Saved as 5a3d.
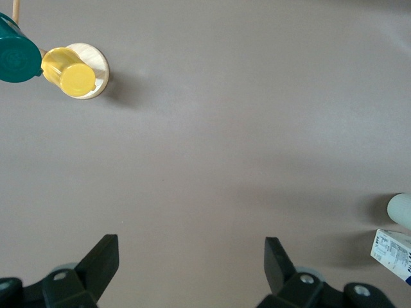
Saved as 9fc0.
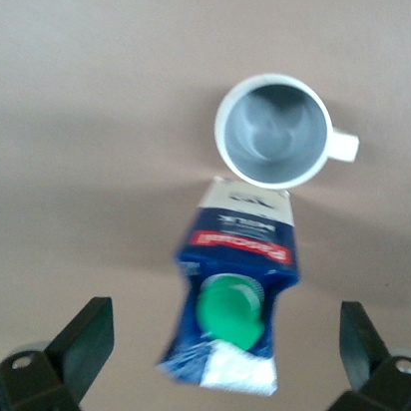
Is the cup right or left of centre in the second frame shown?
right
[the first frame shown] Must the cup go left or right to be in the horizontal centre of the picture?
right
